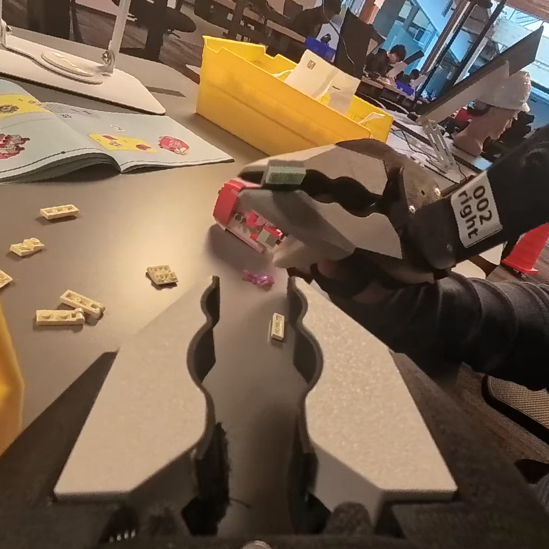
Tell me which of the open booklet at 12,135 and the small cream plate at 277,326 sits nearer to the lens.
the small cream plate

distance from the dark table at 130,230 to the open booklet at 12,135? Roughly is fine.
approximately 122mm

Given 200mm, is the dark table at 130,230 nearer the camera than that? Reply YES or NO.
NO

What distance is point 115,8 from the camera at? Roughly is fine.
approximately 4312mm

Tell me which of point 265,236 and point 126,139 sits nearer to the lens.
point 265,236

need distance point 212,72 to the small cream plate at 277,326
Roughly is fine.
approximately 472mm

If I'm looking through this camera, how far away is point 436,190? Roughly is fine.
approximately 260mm

